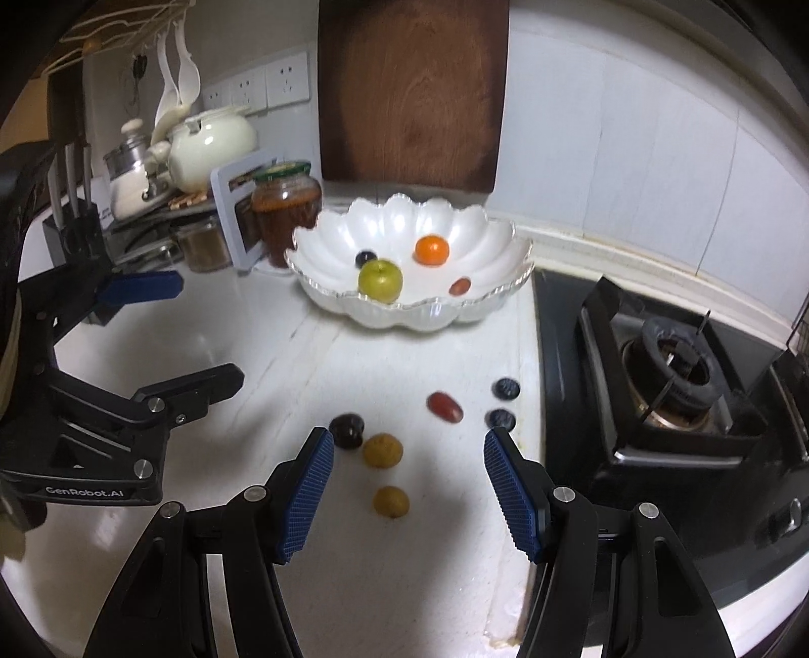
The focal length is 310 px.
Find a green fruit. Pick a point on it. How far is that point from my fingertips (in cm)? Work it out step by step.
Where the fingertips would meet: at (411, 434), depth ≈ 12.9 cm
Green fruit: at (380, 277), depth ≈ 30.8 cm
Forward = object depth − fingertip depth = 30.8 − 12.9 = 17.9 cm
Right of the fingertips ≈ -3.0 cm
Down from the fingertips ≈ -10.7 cm
Distance = √(forward² + right² + down²) = √(17.9² + (-3.0)² + (-10.7)²) = 21.1 cm
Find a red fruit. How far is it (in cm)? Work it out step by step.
Position in the image: (442, 405)
Edges: (429, 395), (461, 419)
Apparent size = √((461 − 429)² + (419 − 395)²) = 40 px
True size ≈ 3.1 cm
Distance = focal length × true size ÷ apparent size = 310 × 3.1 ÷ 40 = 24.0 cm
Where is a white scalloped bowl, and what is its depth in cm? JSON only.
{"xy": [487, 252], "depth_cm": 39.5}
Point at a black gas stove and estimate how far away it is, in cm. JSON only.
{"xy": [670, 407], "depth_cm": 21.0}
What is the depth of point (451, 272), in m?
0.39
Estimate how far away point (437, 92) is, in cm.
30.4
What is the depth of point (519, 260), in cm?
33.1
